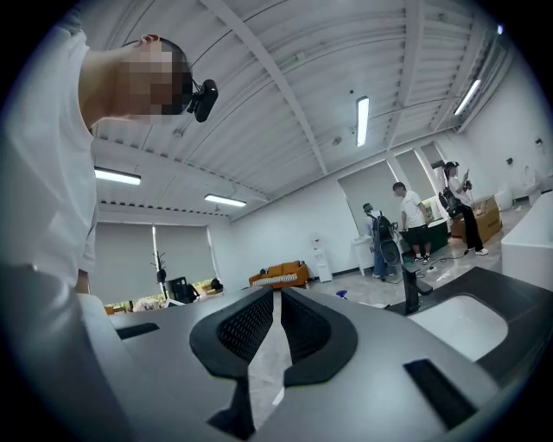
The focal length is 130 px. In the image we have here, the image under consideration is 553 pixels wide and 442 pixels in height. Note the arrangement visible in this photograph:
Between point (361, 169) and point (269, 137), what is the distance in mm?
2659

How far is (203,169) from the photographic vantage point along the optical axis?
2.167 metres

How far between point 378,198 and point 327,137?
201.4cm

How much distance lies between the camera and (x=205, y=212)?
4001mm

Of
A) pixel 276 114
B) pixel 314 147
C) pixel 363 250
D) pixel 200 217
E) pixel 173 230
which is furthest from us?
pixel 200 217

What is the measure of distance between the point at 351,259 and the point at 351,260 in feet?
0.074

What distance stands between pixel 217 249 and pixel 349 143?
190.18 inches

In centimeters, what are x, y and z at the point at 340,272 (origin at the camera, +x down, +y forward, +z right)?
(133.6, 310.8, 163.7)

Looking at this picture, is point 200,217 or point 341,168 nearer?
point 341,168

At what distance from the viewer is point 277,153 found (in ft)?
7.792

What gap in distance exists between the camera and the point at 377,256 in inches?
80.74

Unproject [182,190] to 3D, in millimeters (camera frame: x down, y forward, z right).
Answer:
(-693, 2509, -2109)

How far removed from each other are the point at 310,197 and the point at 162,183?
359.1cm

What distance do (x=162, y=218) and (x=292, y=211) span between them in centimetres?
366.7

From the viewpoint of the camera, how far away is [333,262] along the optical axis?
10.529ft

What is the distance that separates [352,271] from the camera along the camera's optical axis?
9.760ft

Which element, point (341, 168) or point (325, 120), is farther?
point (341, 168)

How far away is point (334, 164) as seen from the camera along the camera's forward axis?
3.207 metres

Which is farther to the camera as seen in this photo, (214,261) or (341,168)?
(214,261)

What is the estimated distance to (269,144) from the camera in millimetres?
2103

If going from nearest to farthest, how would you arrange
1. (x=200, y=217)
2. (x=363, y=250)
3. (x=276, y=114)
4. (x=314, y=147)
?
(x=276, y=114)
(x=314, y=147)
(x=363, y=250)
(x=200, y=217)

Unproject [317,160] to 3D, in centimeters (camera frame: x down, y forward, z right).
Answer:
(-135.6, 267.0, 88.7)

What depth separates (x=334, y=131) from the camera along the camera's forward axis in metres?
2.092
